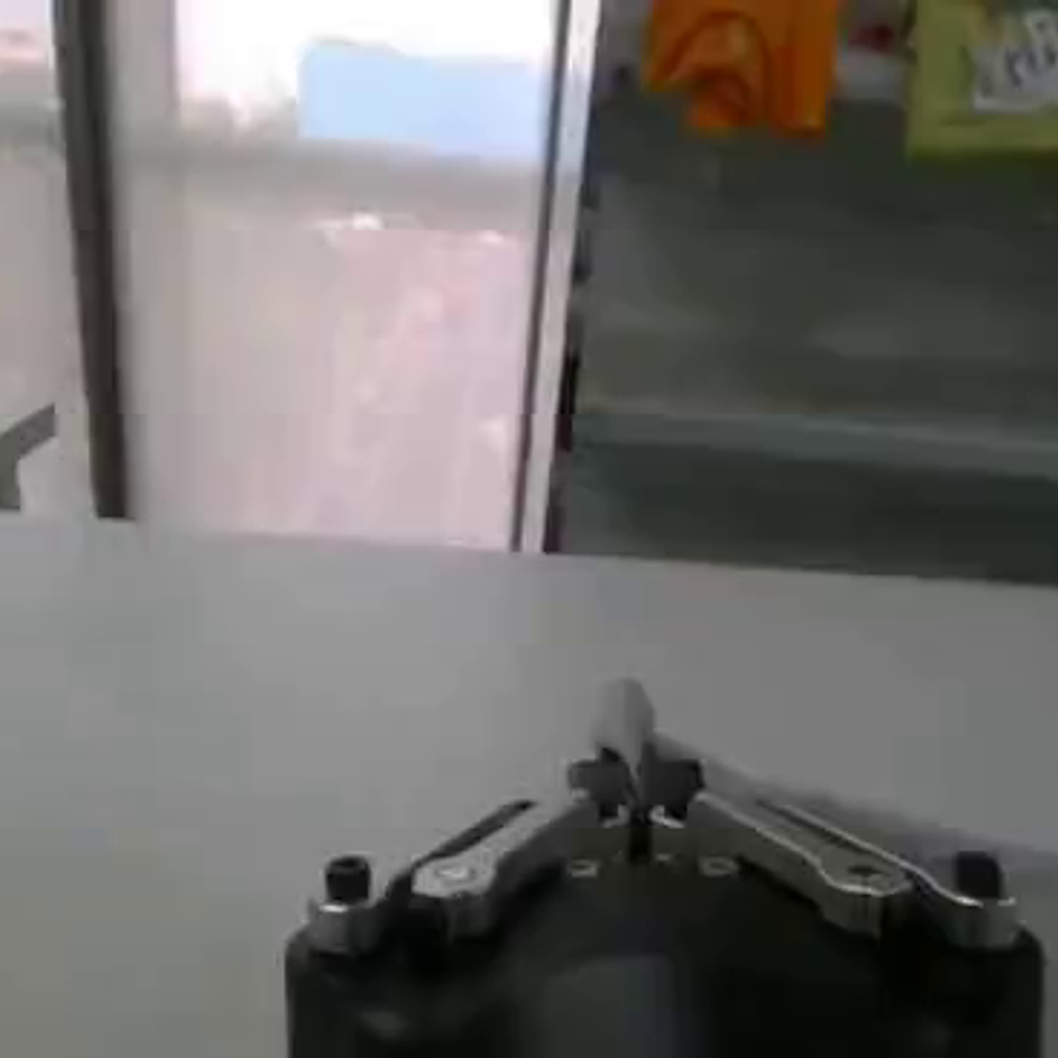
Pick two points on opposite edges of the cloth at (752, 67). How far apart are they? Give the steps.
Physical size ≈ 17.7 cm
Endpoints: (645, 67), (832, 67)
Apparent size = 832 − 645 = 187 px
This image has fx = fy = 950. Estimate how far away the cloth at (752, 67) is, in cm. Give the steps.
Distance = focal length × physical size ÷ apparent size = 950 × 17.7 ÷ 187 = 89.9 cm
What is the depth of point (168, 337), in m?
1.55
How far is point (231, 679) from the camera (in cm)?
34.3
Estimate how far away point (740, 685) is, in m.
0.38
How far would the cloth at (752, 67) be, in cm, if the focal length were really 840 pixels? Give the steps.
Distance = focal length × physical size ÷ apparent size = 840 × 17.7 ÷ 187 = 79.5 cm
